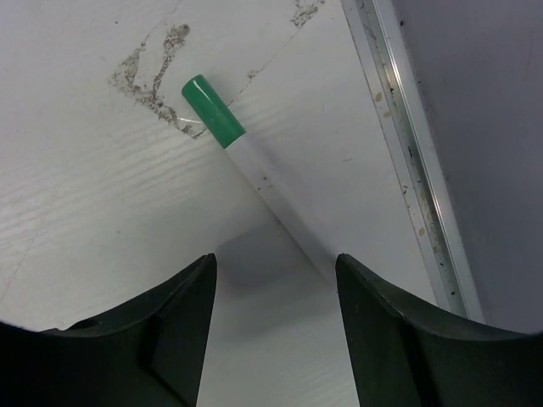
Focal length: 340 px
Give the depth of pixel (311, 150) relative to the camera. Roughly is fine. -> About 16 centimetres from the camera.
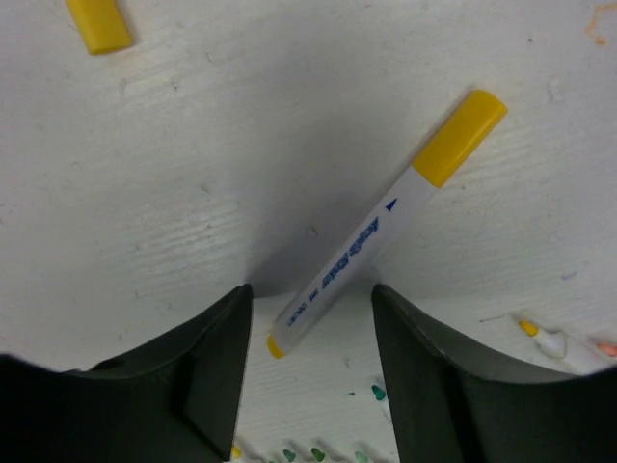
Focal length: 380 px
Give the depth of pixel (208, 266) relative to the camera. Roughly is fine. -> About 15 centimetres from the camera.
